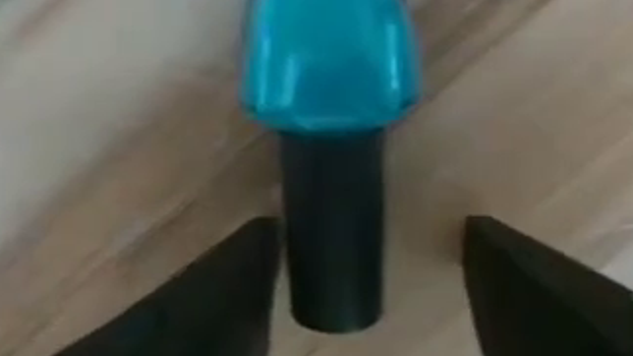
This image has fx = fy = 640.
the teal nail polish bottle @ 333,69 camera distance:
8 cm
point 136,144 depth from viewpoint:
10 cm
farther item, point 378,75 vs point 241,157:
point 241,157
distance camera to point 333,51:
8 cm
distance between point 102,91 and the teal nail polish bottle @ 333,69:
4 cm
point 378,75 to point 241,157 straight line:
3 cm
point 427,53 observed depth:
10 cm
